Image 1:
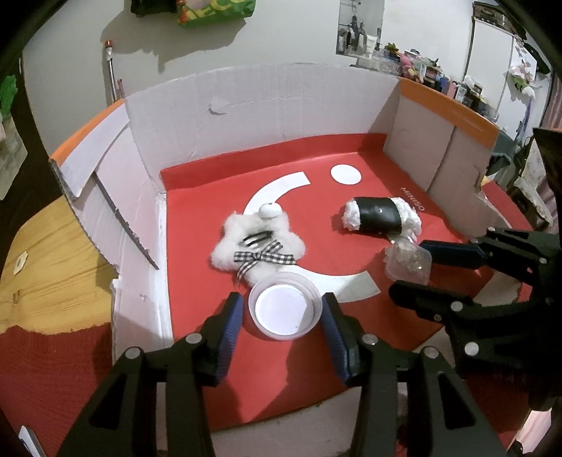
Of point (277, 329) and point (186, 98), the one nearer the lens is point (277, 329).
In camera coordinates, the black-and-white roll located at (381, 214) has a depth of 5.9 inches.
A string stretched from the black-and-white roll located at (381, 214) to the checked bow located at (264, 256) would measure 3.7 inches.
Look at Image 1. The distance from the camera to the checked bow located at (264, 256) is 5.2 inches.
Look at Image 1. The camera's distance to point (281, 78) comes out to 5.7 inches.
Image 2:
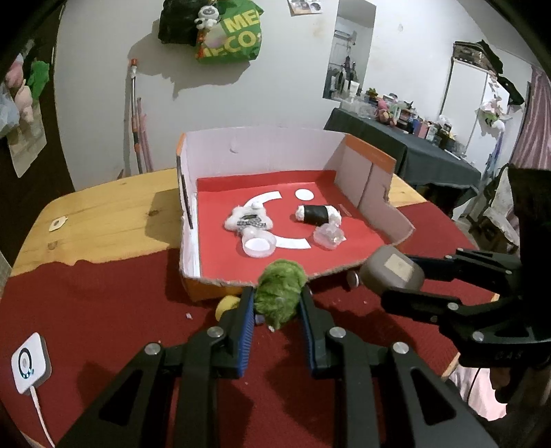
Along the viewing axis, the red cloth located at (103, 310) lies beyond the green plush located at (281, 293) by 2.5 inches.
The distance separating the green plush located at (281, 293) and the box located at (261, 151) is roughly 11.0 inches.
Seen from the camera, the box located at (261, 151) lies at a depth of 12.7 inches.
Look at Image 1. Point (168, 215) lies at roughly 6.8 inches from the camera.
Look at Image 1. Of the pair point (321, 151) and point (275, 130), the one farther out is point (321, 151).
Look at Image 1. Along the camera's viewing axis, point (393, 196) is 7.5 inches out.
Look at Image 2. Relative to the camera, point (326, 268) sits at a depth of 9.4 inches.
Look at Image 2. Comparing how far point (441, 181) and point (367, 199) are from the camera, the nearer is point (367, 199).
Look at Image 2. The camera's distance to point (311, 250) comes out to 10.2 inches.
